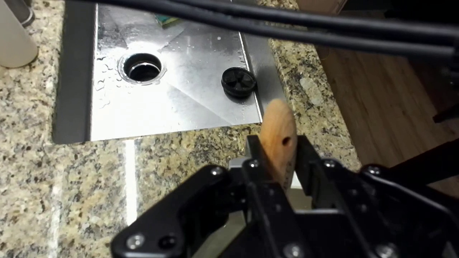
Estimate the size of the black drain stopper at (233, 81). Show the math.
Real span ≈ 8.6 cm
Endpoints: (221, 79), (256, 85)
Apparent span = sqrt((256 - 221)^2 + (85 - 79)^2) = 36 px
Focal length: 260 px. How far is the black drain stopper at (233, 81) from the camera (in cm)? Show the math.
Depth = focal length * real span / apparent span = 260 * 8.6 / 36 = 62.1 cm
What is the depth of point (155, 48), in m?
0.687
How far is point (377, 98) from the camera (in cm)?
162.5
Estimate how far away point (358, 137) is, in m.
1.486
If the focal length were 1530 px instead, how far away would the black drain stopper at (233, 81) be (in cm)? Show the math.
Depth = focal length * real span / apparent span = 1530 * 8.6 / 36 = 365.5 cm
